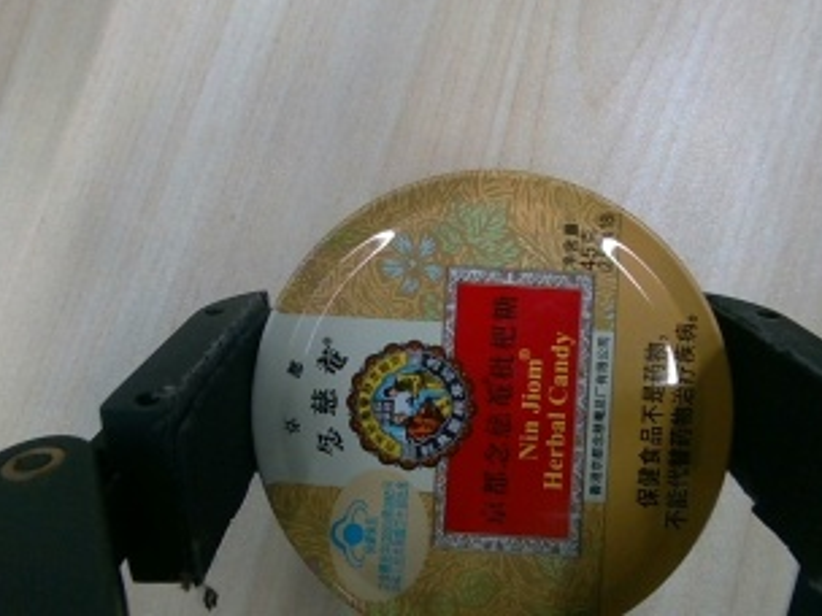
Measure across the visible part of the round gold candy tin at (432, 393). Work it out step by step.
Real size ≈ 6.6 cm
Opposite edges: (255, 393), (728, 393)
Size in the image = 728 - 255 = 473 px
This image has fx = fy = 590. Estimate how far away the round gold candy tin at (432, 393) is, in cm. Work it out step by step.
Distance from the camera = focal length * real size / size in the image = 590 * 6.6 / 473 = 8.2 cm
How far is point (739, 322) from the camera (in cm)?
8.7
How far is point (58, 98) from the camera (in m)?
0.123
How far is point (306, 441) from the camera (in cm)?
8.1
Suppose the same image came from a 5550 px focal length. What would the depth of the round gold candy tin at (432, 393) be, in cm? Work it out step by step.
Distance from the camera = focal length * real size / size in the image = 5550 * 6.6 / 473 = 77.4 cm
